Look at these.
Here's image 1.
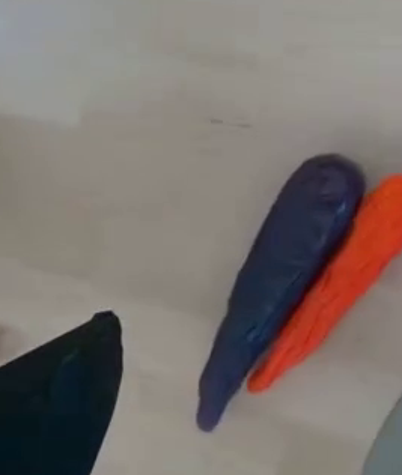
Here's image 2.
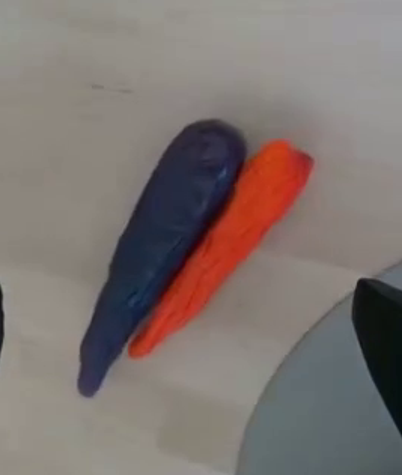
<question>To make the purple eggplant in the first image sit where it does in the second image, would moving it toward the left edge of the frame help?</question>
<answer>yes</answer>
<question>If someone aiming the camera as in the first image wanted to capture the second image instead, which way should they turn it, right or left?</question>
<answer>right</answer>
